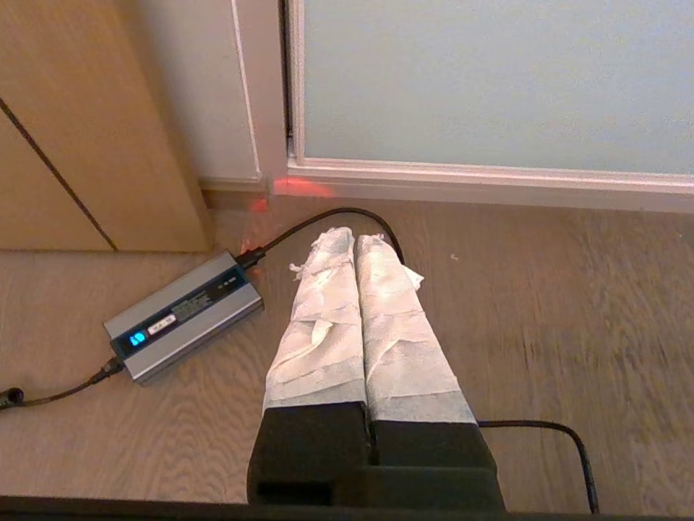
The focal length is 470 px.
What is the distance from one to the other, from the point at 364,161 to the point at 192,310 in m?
0.371

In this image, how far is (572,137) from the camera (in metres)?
0.743

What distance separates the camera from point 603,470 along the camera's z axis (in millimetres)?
692

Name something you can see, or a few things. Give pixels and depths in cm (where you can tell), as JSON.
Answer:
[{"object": "floor", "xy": [563, 304], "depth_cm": 79.8}, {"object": "grey power brick", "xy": [183, 315], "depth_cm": 68.2}, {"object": "black cable", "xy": [357, 210]}]

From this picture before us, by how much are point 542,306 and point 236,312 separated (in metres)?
0.494

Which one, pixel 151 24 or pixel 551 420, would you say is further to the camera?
pixel 551 420

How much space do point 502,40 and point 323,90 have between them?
0.760 ft

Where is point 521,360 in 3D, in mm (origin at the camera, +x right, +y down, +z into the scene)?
(268, 155, 751)

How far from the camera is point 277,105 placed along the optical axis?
0.654 meters

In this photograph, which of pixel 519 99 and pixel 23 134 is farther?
pixel 519 99

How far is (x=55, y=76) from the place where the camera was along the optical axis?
1.412ft

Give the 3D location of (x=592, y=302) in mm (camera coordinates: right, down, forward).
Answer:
(400, 69, 804)

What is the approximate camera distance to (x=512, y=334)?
30.25 inches

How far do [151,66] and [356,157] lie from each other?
1.279 feet

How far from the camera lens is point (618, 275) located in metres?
0.831

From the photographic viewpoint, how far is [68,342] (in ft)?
2.302

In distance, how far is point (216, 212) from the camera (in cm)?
82.2
